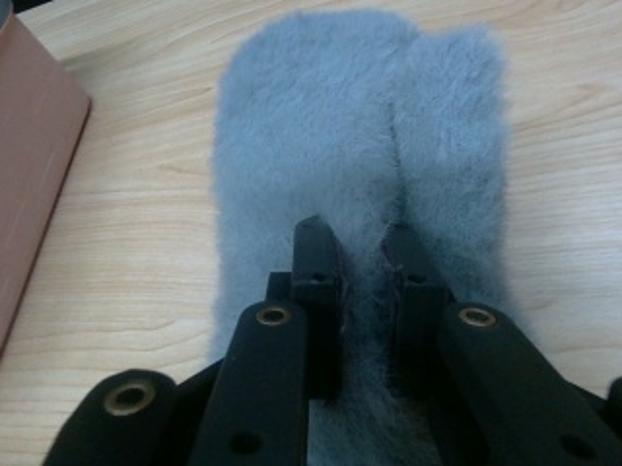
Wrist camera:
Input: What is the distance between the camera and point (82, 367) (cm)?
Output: 19.9cm
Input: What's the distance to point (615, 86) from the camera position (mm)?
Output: 178mm
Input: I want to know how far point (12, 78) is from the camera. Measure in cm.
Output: 23.8cm
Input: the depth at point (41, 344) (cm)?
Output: 21.4cm
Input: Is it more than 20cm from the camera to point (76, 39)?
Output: Yes
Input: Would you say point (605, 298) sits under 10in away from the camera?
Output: Yes
